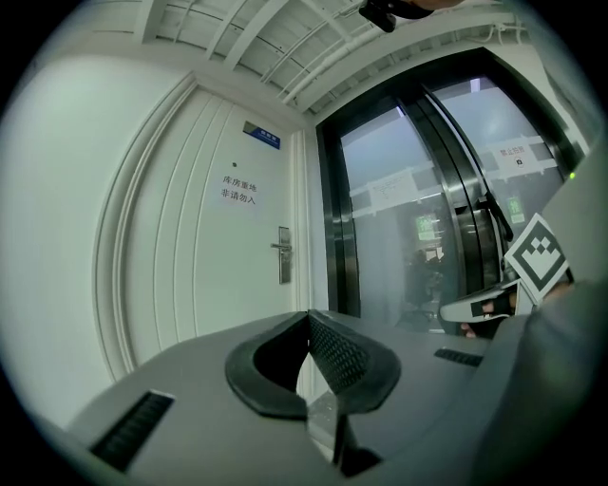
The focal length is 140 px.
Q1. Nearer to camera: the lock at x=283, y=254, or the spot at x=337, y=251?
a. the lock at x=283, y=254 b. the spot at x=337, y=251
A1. a. the lock at x=283, y=254

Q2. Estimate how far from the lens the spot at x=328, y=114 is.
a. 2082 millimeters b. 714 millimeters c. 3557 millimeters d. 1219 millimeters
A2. d. 1219 millimeters

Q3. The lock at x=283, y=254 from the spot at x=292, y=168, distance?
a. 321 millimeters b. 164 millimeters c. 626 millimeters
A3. c. 626 millimeters

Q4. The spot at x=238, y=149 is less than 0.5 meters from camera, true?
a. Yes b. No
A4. b. No

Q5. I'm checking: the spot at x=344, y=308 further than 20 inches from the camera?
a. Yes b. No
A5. a. Yes

